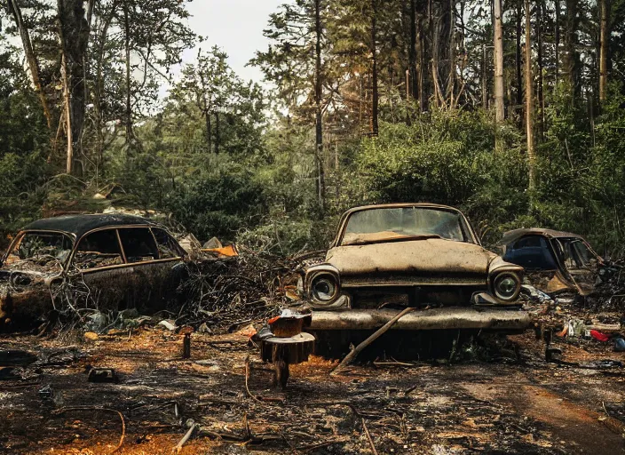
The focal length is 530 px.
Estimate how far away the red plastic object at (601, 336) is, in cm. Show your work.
Endpoints: (589, 331), (609, 338)
Real size ≈ 25.1 cm
Size in pixels = √((609 - 589)² + (338 - 331)²) = 21 px
Distance from the camera = focal length × real size / size in pixels = 530 × 25.1 / 21 = 633.5 cm
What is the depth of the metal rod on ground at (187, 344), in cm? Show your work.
Endpoints: (186, 332), (186, 359)
Real size ≈ 27.7 cm
Size in pixels = 359 - 332 = 27 px
Distance from the camera = focal length × real size / size in pixels = 530 × 27.7 / 27 = 543.7 cm
